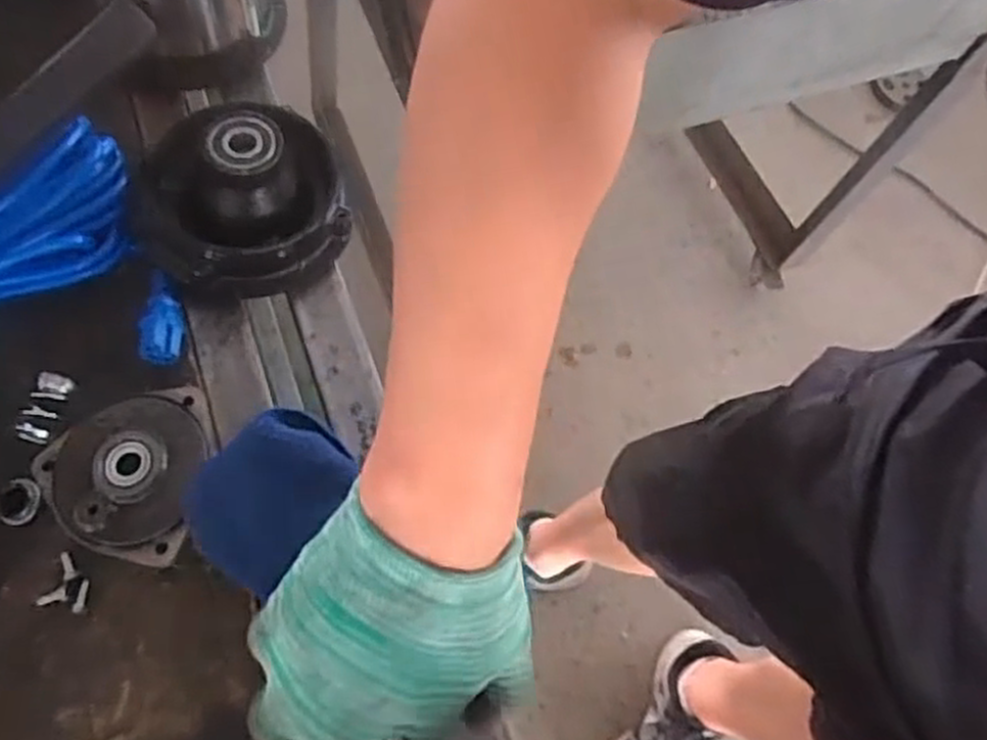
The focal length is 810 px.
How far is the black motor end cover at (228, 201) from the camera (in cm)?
51.1
